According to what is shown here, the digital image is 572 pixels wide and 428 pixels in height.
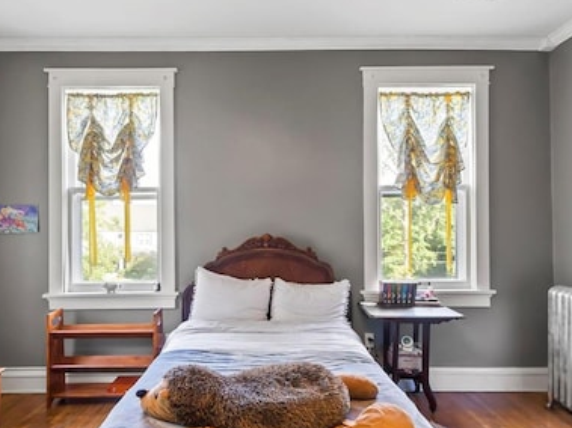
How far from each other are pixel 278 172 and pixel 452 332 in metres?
1.82

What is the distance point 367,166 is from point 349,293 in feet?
3.21

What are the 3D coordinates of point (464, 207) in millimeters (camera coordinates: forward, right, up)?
(4047, 1393, 53)

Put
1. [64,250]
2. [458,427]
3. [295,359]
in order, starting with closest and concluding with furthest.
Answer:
[295,359]
[458,427]
[64,250]

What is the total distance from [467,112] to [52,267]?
3.42 meters

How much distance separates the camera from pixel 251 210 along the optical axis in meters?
3.92

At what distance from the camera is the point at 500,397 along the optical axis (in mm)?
3834

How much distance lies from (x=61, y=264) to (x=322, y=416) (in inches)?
109

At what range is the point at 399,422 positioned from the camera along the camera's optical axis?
5.66 ft

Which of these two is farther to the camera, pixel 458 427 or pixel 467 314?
pixel 467 314

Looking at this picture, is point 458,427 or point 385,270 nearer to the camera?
point 458,427

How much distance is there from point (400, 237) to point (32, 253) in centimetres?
285

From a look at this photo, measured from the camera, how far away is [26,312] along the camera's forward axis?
3849mm

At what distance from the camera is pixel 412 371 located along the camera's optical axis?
3586 millimetres

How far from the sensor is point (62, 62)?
3890 mm

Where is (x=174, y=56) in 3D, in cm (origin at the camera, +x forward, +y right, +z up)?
(392, -87, 122)

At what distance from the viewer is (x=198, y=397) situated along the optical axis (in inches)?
71.5

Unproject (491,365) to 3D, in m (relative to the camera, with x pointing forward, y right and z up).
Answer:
(3.98, 1.58, -1.17)

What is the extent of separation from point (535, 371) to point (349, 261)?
5.44 ft

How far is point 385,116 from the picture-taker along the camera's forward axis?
157 inches

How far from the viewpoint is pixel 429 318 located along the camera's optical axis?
3.37 m

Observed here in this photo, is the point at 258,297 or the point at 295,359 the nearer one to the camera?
the point at 295,359

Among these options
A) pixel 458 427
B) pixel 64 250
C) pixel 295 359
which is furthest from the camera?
pixel 64 250
